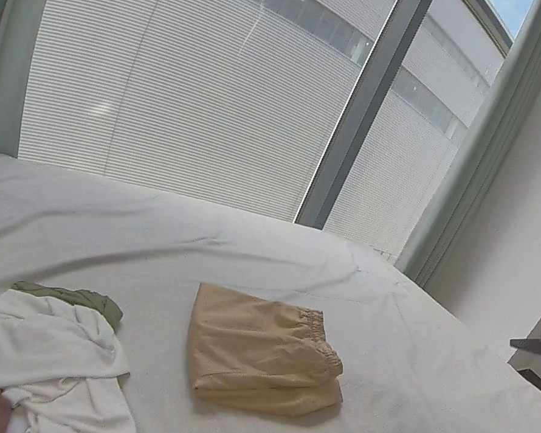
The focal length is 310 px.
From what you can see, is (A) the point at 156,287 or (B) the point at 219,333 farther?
(A) the point at 156,287

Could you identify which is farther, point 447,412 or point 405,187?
point 405,187

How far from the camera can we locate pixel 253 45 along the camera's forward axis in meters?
1.295

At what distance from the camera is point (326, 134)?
158.2cm

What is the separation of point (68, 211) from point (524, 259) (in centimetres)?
224.1

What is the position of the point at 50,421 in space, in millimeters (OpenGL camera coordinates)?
(-224, -182, -229)

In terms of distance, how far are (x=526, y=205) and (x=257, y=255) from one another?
5.916 feet

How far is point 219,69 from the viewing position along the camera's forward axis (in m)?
1.280

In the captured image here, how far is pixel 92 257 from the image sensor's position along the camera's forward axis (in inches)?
22.87

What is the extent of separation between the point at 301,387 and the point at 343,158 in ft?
4.171

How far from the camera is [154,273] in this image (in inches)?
24.54

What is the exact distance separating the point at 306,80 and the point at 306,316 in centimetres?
120.4

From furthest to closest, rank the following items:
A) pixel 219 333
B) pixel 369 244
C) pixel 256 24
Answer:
pixel 369 244
pixel 256 24
pixel 219 333

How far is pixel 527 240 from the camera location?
1.586 metres

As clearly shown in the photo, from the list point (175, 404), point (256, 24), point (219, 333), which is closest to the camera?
point (175, 404)

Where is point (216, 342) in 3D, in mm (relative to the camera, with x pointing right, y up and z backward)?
(-83, -181, -436)

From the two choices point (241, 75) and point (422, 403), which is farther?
point (241, 75)

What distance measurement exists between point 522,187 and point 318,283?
1708mm

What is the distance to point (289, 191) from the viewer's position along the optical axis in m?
1.606

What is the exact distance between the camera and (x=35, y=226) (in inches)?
24.13

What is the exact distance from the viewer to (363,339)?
2.219 feet

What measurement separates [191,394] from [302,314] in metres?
0.262

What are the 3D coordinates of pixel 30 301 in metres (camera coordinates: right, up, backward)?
(-0.343, -0.099, -0.379)
